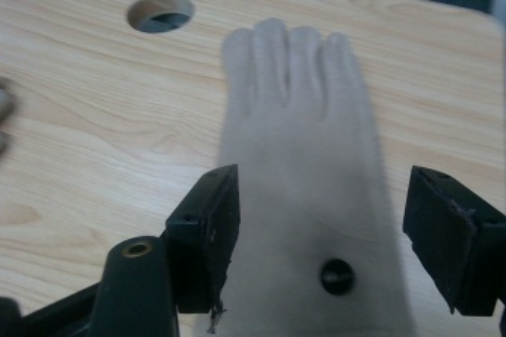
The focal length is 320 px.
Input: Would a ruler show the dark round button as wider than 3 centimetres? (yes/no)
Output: no
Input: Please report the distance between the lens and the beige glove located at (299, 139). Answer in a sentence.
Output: The camera is 15.9 centimetres from the beige glove located at (299, 139).
